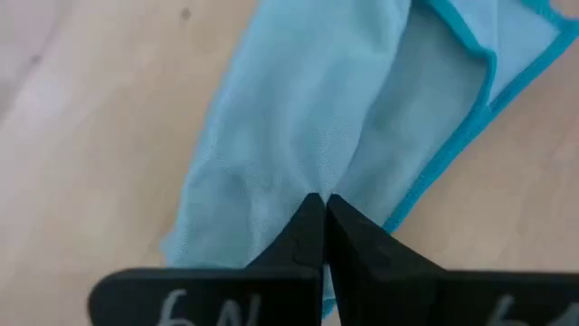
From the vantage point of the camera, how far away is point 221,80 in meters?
0.143

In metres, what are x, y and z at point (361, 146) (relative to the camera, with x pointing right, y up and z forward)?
(0.034, 0.008, 0.139)

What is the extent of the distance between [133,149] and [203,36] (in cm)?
6.5

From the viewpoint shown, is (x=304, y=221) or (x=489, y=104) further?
(x=489, y=104)

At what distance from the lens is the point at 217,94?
0.141m

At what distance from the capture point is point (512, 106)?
142 millimetres

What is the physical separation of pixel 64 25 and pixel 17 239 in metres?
0.108

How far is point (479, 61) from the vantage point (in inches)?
5.44

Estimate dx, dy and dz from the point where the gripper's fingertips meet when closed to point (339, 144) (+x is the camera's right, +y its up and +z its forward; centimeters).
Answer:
(1.2, 2.7, 2.3)

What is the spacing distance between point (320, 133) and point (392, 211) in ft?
0.163

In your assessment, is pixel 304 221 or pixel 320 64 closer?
pixel 304 221

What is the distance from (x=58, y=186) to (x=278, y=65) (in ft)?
0.398

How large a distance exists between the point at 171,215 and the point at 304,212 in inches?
3.18

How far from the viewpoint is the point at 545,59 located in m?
0.136

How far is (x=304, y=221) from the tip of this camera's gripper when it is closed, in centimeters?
2.9

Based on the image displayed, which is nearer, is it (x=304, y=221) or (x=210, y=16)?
(x=304, y=221)

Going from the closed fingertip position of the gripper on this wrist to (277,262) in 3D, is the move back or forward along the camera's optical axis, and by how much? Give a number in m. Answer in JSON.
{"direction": "back", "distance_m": 0.049}

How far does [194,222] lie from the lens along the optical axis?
13.3 cm

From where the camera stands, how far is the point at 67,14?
0.147 metres

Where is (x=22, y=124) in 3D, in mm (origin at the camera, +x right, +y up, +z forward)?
(-132, 19, 143)

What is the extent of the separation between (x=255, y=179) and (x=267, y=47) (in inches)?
2.40

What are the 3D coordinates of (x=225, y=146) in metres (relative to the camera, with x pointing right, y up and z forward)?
(-0.029, 0.008, 0.134)

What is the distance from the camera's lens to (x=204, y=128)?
0.140m

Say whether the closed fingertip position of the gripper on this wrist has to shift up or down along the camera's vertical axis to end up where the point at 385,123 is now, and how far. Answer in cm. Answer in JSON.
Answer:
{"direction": "up", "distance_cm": 3.7}

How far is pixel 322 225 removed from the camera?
0.265 feet
